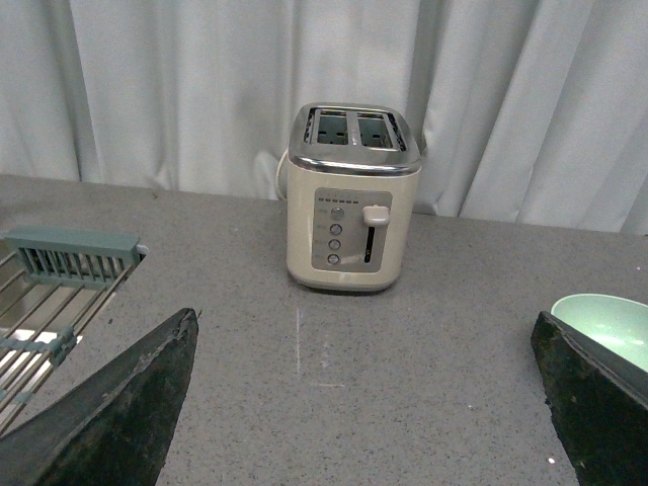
For a two-finger grasp, how wide is the toaster? Measure in cm. Roughly is fine. Just the number. 14
